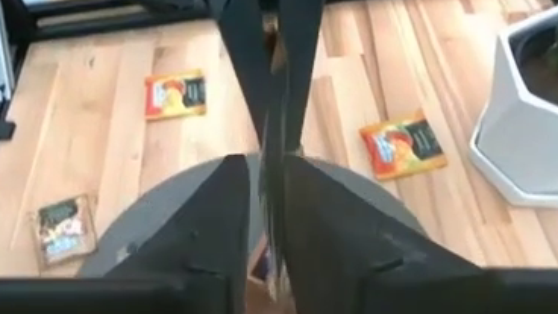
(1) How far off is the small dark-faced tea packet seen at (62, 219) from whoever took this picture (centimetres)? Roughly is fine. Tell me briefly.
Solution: That's 53 cm.
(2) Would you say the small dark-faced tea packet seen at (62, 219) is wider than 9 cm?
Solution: No.
